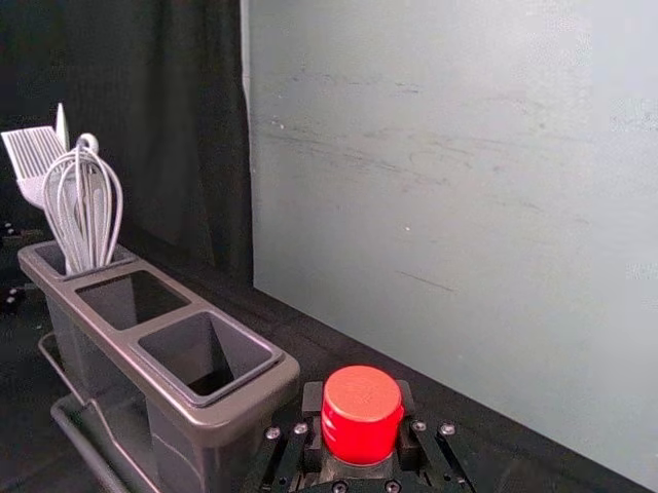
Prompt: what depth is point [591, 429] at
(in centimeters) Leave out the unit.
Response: 65.0

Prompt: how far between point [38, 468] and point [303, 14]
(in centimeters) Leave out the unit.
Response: 77.4

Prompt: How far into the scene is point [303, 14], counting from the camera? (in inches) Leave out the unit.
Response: 29.7

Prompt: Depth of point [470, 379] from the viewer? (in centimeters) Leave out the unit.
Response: 76.3

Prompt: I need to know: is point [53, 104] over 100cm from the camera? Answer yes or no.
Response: no

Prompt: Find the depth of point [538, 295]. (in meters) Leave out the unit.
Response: 0.640

